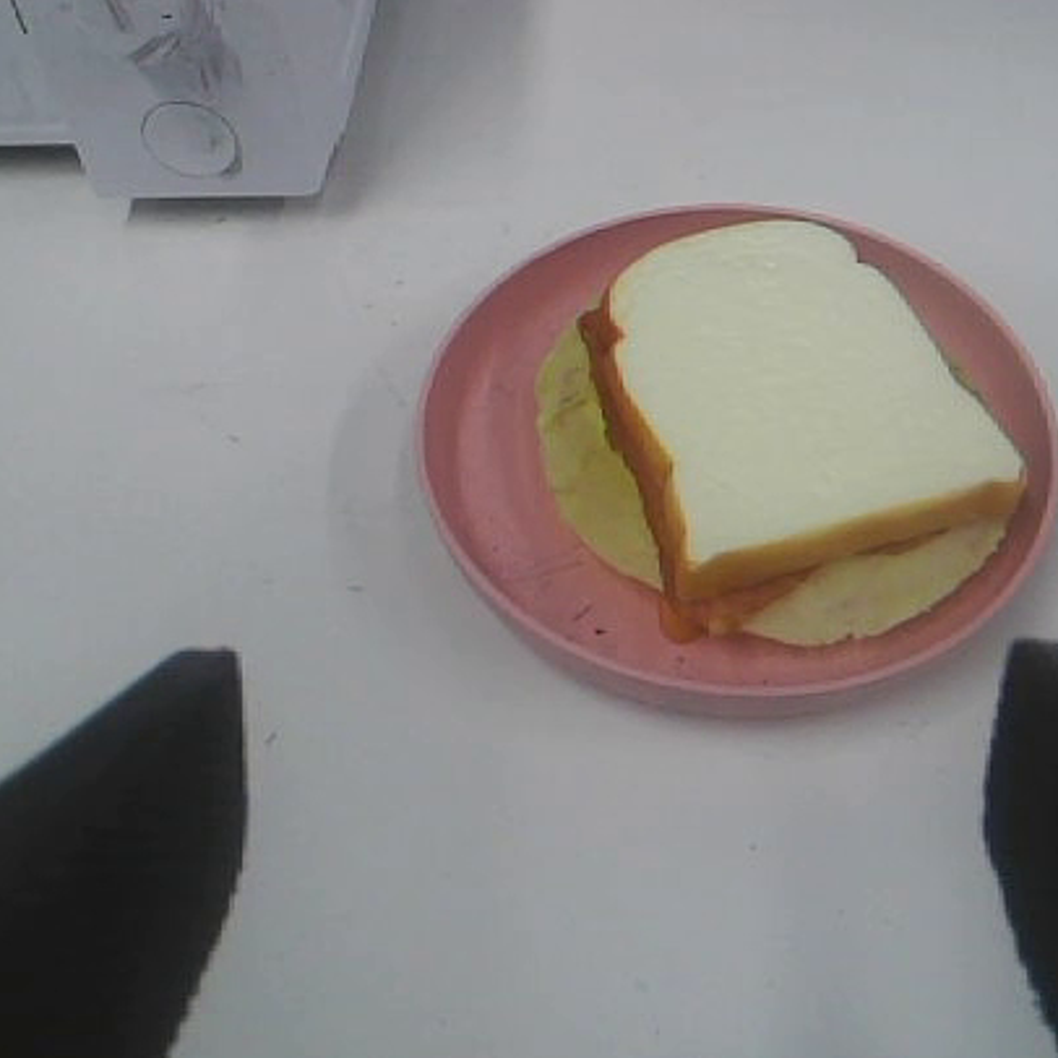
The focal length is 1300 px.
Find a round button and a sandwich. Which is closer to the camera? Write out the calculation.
Round button: pixel (186, 136), depth ≈ 50.5 cm
Sandwich: pixel (764, 444), depth ≈ 39.4 cm
Compare the depths: 39.4 < 50.5
Closer to the camera: sandwich
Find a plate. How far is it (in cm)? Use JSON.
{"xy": [569, 605], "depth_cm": 41.3}
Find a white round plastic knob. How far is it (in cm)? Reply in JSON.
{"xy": [134, 1], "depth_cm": 44.2}
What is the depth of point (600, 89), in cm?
60.0
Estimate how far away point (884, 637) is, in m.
0.40
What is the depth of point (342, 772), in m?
0.38
